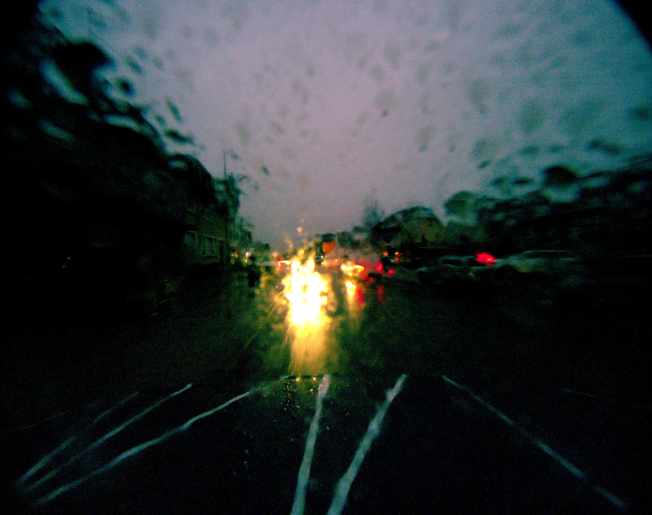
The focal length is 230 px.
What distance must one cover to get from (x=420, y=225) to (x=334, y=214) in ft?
63.3

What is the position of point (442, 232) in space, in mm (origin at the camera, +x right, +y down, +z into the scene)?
(23821, -5668, 47538)

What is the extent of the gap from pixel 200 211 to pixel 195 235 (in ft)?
7.75

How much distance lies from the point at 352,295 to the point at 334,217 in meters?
29.9

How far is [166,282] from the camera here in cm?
663

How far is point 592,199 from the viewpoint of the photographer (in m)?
24.3

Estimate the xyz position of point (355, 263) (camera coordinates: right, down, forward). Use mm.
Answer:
(1795, 196, 14469)

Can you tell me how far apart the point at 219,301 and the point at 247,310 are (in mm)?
2011

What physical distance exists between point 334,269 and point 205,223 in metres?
20.4

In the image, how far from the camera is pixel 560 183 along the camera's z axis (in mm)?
29957

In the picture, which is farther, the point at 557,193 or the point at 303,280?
the point at 557,193

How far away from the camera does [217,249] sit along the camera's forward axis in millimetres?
22075

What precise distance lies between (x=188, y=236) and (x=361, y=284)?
11.6 meters

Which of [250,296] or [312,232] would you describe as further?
[312,232]

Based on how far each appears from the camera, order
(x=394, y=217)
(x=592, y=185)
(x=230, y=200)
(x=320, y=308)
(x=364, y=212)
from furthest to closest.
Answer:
1. (x=394, y=217)
2. (x=592, y=185)
3. (x=364, y=212)
4. (x=320, y=308)
5. (x=230, y=200)

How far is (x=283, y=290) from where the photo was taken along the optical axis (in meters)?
11.8

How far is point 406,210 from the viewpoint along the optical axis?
5012 centimetres

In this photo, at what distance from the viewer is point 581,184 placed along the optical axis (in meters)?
27.0

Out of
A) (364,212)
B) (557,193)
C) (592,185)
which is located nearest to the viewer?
(364,212)

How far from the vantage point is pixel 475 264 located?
10182mm

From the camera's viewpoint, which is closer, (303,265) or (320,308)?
(320,308)

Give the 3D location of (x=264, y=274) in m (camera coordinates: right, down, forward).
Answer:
(-4.72, 1.13, 17.23)

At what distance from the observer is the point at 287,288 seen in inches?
501
